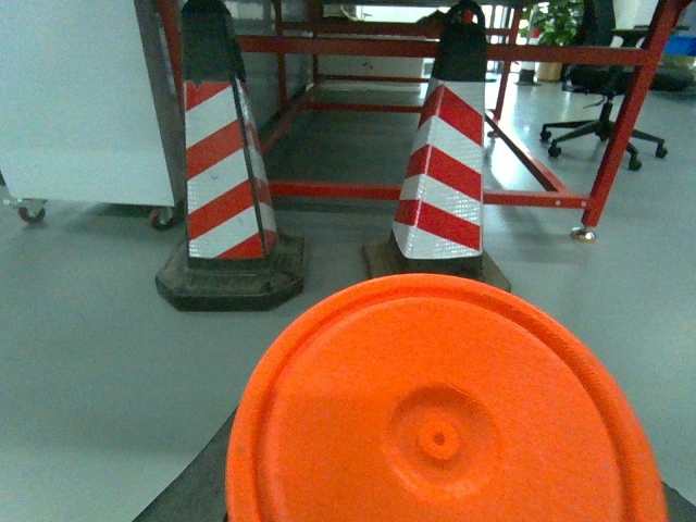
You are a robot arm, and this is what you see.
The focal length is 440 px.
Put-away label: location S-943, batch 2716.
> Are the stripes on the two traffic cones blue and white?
No, they're red and white.
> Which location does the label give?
Location S-943
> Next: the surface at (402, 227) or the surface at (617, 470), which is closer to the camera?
the surface at (617, 470)
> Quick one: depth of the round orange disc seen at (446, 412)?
7.7 centimeters
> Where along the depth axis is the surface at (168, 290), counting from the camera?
105.5 centimeters
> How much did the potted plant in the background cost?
Can't tell from the photo.
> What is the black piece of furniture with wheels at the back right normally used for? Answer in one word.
Sitting
